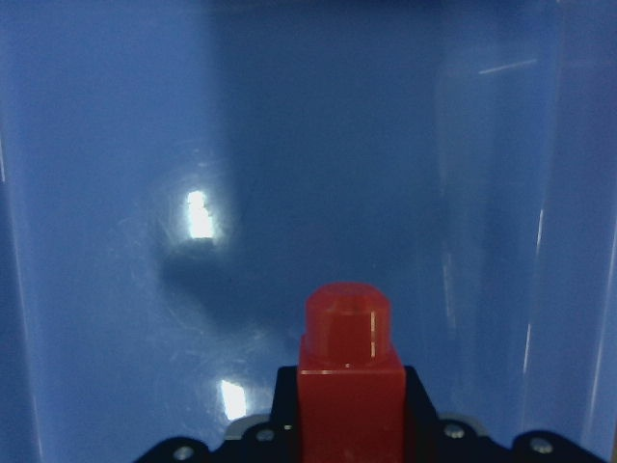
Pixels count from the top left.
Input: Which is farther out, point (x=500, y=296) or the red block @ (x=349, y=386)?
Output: point (x=500, y=296)
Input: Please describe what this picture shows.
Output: The picture shows a red block-like object with a rounded knob on top, at the black gripper in front of a smooth, shiny blue surface that appears to be the inside of a bin.
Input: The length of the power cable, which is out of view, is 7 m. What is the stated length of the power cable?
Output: 7 m
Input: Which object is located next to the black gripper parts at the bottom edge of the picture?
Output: A red block-like object with a rounded knob is next to the black gripper parts.
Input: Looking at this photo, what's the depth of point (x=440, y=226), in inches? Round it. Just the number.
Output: 7
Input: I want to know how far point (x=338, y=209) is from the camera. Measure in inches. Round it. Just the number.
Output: 7
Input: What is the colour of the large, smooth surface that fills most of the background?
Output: The large, smooth surface is blue.
